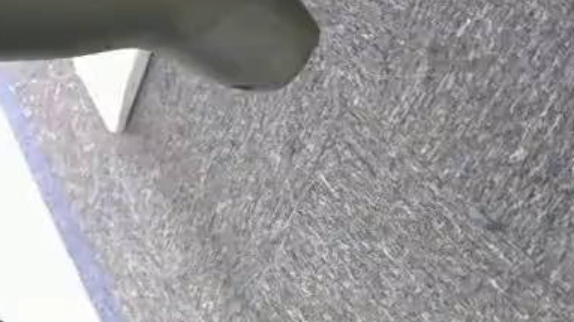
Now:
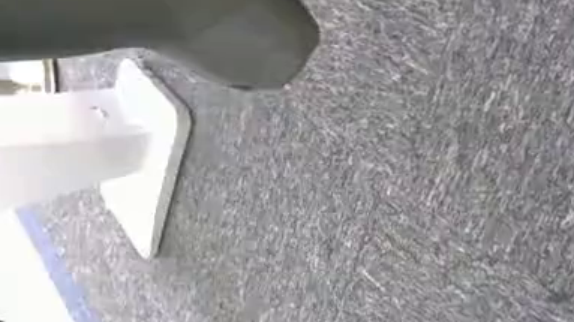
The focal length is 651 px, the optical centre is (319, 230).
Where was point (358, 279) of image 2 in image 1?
[315, 182]
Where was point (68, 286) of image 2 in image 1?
[32, 149]
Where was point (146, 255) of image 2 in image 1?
[113, 129]
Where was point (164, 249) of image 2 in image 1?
[131, 126]
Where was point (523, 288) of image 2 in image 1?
[465, 213]
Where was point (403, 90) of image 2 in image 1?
[383, 2]
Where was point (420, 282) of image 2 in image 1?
[372, 193]
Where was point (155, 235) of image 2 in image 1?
[123, 111]
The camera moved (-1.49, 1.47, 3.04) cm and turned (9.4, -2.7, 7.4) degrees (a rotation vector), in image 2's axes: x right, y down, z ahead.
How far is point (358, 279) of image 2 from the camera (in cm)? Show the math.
Same point in image 1: (315, 182)
Lens distortion: small
Without the rotation = (315, 182) rotated by (-9.4, 2.7, -7.4) degrees = (346, 288)
Shift in x = 346 - 358 = -12 px
Pixels from centre = 346 - 319 = 27 px
Depth = (focal length * move right - pixels from centre * move ahead) / shift = (651 * (-1.49) - 27 * 3.04) / (-12) = (-969.99 - 82.08) / (-12) = -1052.07 / (-12) = 87.7 cm
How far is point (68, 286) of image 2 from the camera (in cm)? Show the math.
Same point in image 1: (32, 149)
Lens distortion: small
Without the rotation = (32, 149) rotated by (-9.4, 2.7, -7.4) degrees = (68, 291)
Shift in y = 291 - 286 = 5 px, too small to triangulate
Estimated depth ~ 166.7 cm
